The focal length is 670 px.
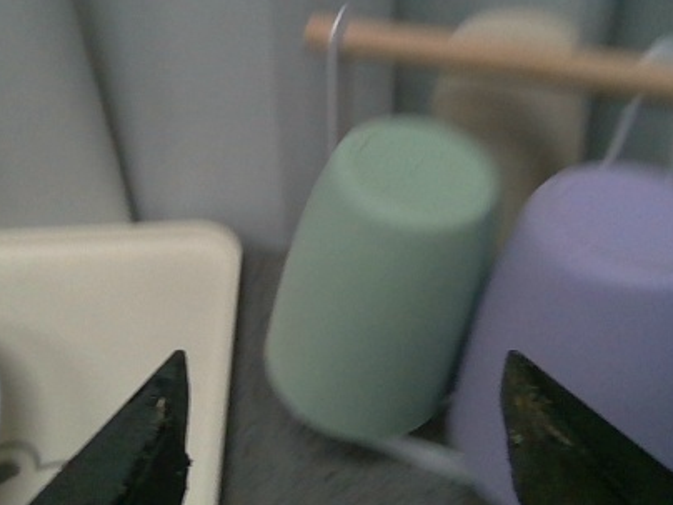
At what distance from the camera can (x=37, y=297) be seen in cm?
40.0

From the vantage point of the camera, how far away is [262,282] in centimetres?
40.9

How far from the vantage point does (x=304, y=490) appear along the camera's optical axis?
0.986 feet

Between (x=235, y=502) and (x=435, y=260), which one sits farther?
(x=235, y=502)

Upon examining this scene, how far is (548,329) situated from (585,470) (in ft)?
0.362

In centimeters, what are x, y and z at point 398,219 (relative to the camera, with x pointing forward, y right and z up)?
(19.1, 1.7, 1.0)

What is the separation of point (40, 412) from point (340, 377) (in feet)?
0.603

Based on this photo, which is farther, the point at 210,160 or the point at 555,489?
the point at 210,160

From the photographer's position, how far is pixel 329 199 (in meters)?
0.205

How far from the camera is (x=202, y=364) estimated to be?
0.353m

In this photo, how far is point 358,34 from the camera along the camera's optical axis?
0.256m

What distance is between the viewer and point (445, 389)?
0.814 ft

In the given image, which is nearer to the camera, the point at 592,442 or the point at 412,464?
the point at 592,442

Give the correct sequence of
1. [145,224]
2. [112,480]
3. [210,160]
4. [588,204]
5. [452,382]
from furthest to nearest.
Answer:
[145,224] → [210,160] → [452,382] → [588,204] → [112,480]

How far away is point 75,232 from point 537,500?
1.287 feet

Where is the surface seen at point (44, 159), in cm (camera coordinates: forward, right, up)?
(38.4, -17.6, 5.6)

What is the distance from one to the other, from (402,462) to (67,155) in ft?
0.840

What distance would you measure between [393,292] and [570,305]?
51 millimetres

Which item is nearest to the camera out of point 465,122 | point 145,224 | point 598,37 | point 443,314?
point 443,314

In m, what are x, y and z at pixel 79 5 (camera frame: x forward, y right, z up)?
(0.342, -0.139, 0.134)

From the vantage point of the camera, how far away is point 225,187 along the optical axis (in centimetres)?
41.0

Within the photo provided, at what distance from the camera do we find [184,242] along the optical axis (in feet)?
1.405
